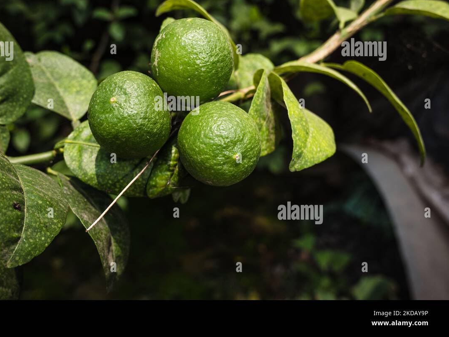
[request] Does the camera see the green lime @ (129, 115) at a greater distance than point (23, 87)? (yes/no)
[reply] No
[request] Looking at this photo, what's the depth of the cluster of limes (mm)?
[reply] Approximately 292 mm
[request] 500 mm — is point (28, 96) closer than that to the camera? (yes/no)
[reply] Yes
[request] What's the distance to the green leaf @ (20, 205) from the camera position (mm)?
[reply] Approximately 272 mm
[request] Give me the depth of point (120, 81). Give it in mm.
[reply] Approximately 285 mm
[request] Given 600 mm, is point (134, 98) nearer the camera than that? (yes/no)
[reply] Yes
